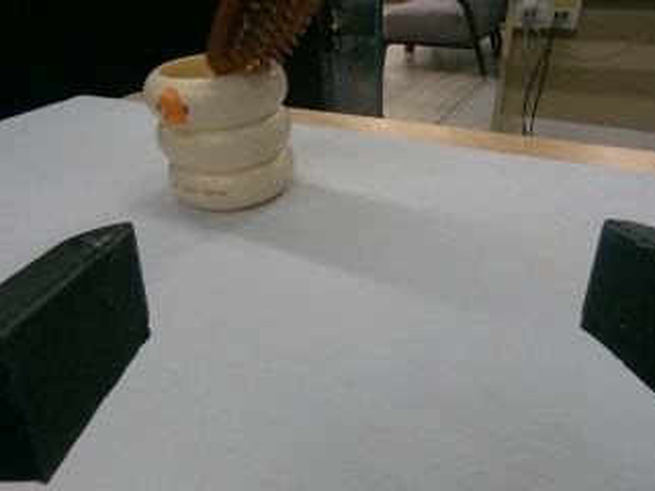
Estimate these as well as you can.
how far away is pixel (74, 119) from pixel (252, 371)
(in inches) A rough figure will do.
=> 20 in.
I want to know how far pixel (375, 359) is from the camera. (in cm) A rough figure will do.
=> 22 cm.
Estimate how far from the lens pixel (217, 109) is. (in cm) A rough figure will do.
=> 30 cm.
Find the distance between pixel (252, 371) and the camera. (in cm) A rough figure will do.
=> 22 cm.
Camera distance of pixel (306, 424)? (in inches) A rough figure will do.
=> 8 in.
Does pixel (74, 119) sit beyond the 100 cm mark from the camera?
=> No.
